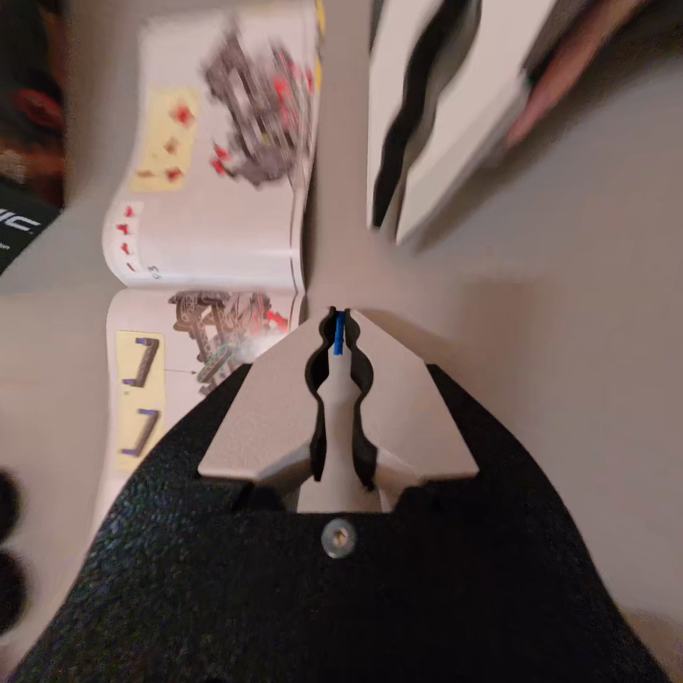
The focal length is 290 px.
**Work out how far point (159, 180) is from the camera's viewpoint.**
roughly 7 inches

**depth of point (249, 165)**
roughly 7 inches

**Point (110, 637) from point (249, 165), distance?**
roughly 8 inches

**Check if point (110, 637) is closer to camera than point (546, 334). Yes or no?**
yes

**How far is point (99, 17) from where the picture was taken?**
roughly 8 inches

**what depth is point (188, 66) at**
roughly 8 inches

